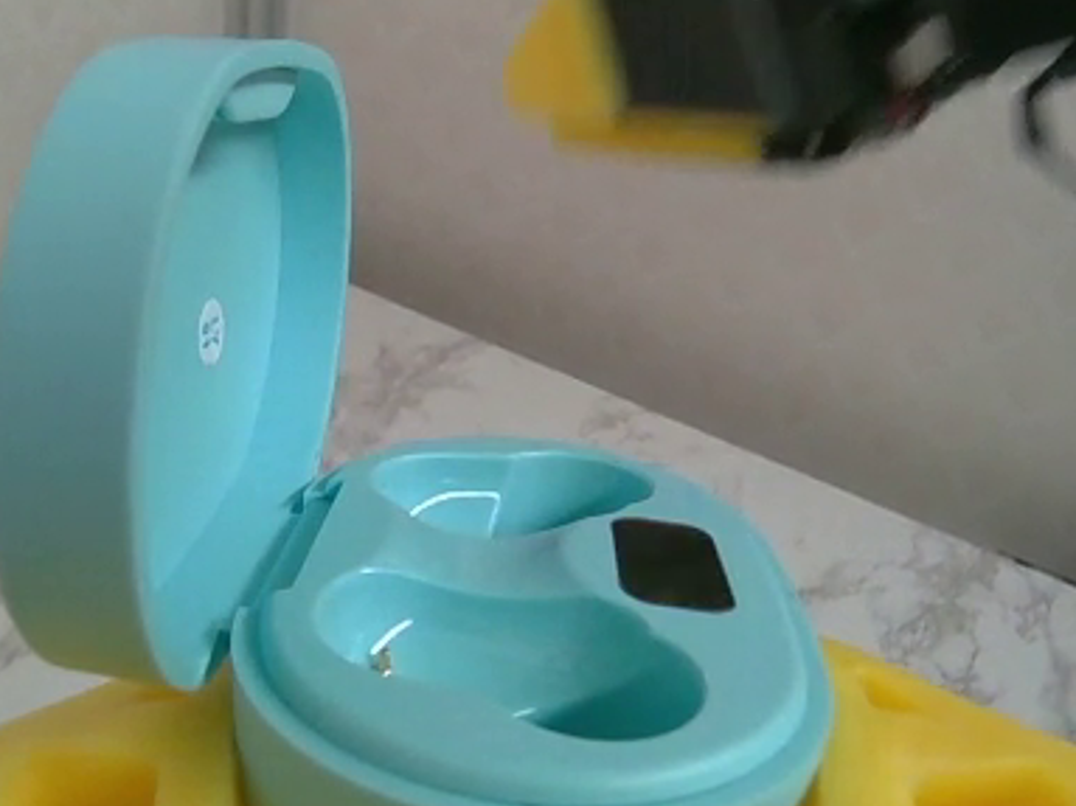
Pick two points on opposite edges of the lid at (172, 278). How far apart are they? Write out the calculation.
Physical size ~ 4.1 cm
Edge pixels: (116, 674), (207, 41)
Apparent size = sqrt((207 - 116)**2 + (674 - 41)**2) = 640 px
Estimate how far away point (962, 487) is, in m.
0.751
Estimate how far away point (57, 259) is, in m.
0.060
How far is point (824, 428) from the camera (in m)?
0.780
